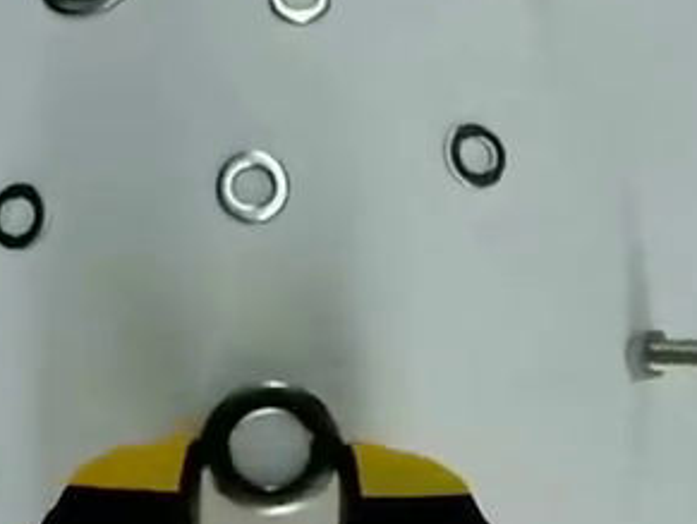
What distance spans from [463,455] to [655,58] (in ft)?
0.534

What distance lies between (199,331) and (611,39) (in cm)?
17.6

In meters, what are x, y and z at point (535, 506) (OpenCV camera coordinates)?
(0.060, 0.074, 0.136)

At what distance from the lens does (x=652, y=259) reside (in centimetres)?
15.3

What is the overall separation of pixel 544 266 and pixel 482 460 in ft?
0.191

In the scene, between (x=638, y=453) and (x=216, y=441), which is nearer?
(x=216, y=441)

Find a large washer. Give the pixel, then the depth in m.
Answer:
(269, 403), 0.125 m

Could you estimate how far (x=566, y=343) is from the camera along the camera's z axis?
0.143 m

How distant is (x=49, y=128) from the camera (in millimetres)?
124

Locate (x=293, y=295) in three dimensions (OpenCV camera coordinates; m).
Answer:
(-0.014, 0.009, 0.131)

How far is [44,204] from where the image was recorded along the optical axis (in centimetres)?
12.1

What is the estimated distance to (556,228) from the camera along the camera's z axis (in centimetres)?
14.6

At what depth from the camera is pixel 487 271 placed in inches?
5.54

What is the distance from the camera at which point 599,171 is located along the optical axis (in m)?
0.152

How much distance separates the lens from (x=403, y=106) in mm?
142

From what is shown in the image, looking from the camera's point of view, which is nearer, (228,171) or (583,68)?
(228,171)

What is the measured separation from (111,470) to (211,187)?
77 mm

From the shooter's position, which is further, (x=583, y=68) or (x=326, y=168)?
(x=583, y=68)
